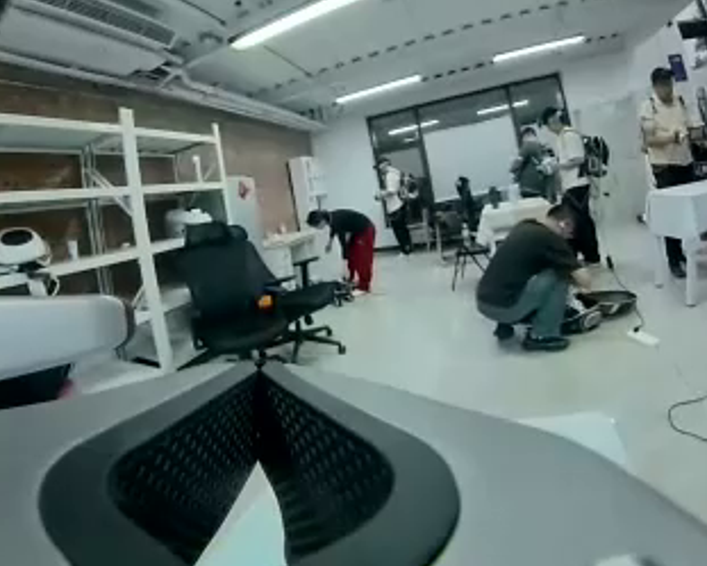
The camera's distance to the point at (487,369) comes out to 7.1 feet.
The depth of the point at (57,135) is 4.7 feet.
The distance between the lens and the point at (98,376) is 6.5 feet.
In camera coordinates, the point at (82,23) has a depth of 4.2 feet.
